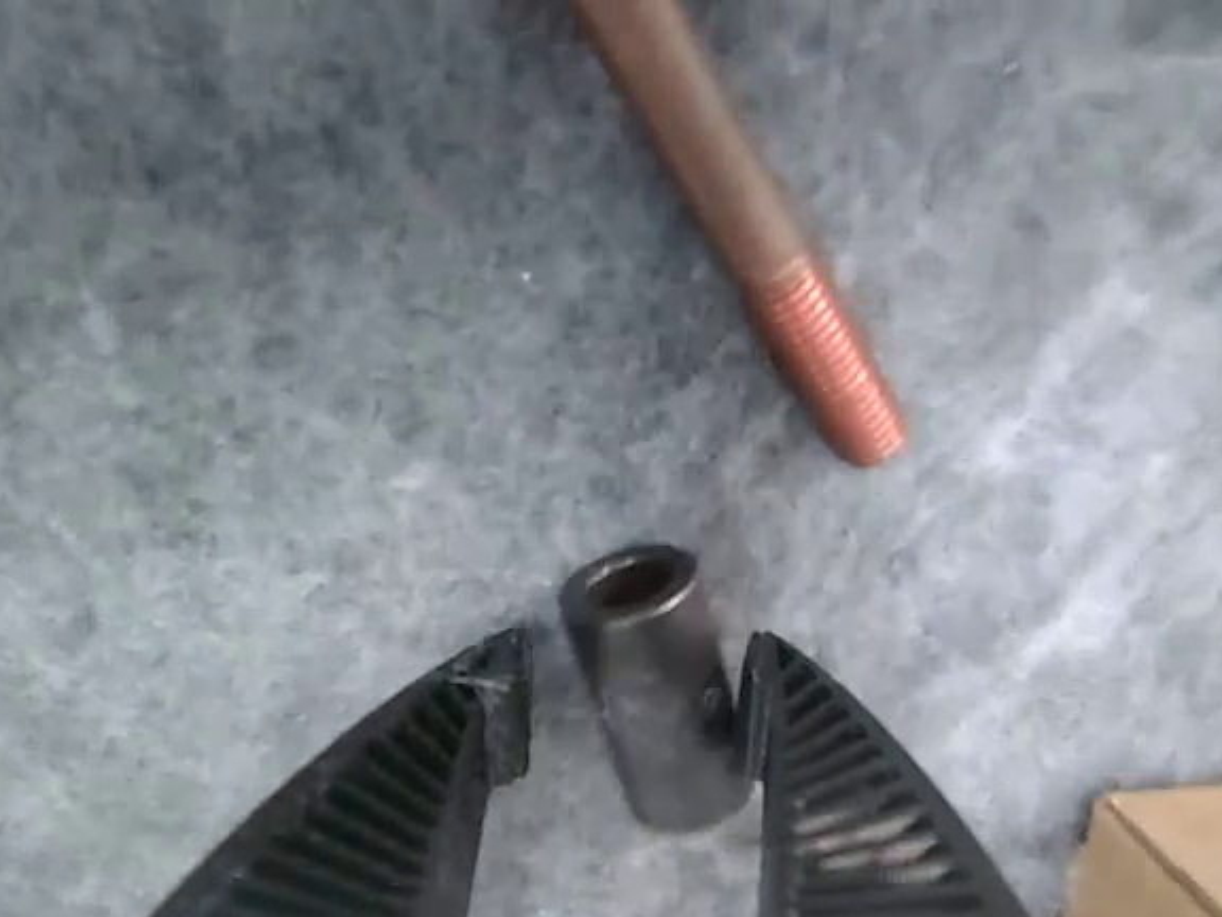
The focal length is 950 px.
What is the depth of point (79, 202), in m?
0.109
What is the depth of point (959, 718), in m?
0.143
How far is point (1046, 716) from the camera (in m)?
0.146
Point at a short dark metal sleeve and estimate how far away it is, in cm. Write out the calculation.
Location: (654, 690)
Edge pixels: (617, 551), (706, 826)
Size in the image = sqrt((706 - 617)**2 + (826 - 551)**2) = 289 px
Physical size ~ 3.9 cm
Distance from the camera = focal length * physical size / size in the image = 950 * 3.9 / 289 = 12.8 cm
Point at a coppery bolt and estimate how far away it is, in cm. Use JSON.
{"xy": [743, 221], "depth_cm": 11.2}
